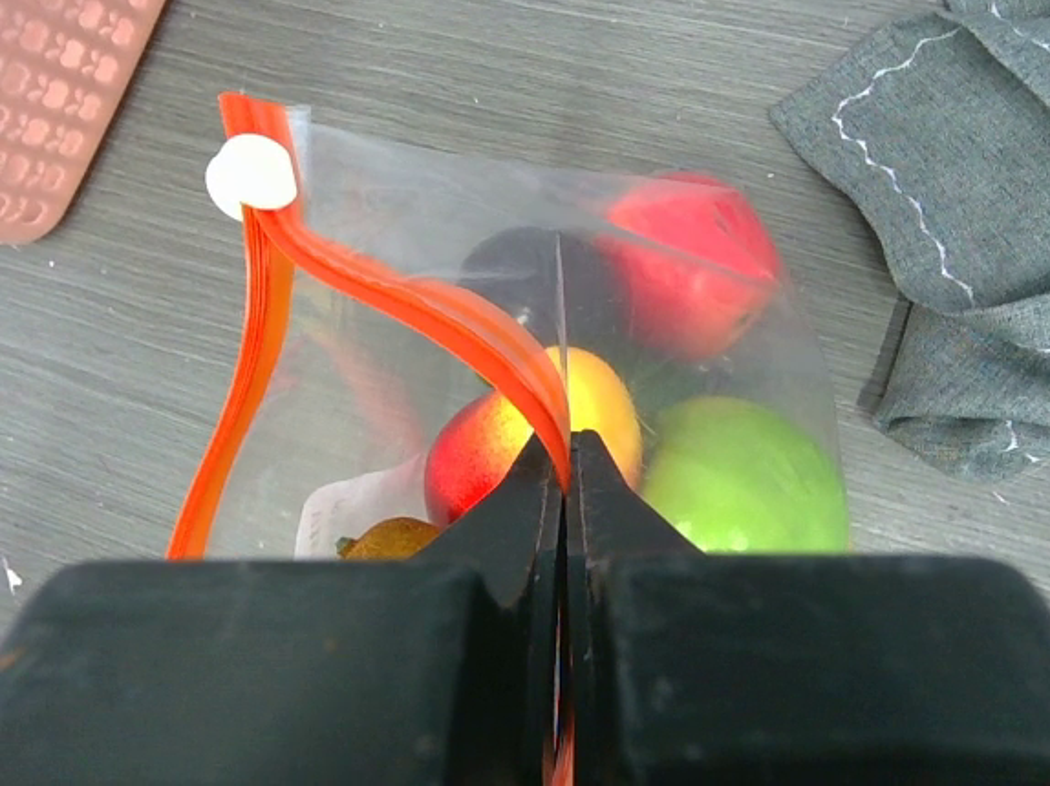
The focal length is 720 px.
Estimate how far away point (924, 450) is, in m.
0.312
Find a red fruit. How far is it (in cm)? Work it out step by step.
Position in the image: (697, 297)
Edges: (664, 180), (725, 350)
Apparent span = sqrt((725 - 664)^2 + (350 - 180)^2) = 181 px
True span ≈ 9.0 cm
Distance from the camera = focal length * true span / apparent span = 720 * 9.0 / 181 = 35.8 cm
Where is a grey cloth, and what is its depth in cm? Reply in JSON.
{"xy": [994, 128], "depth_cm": 31.6}
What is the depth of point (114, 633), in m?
0.032
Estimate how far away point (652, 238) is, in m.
0.343
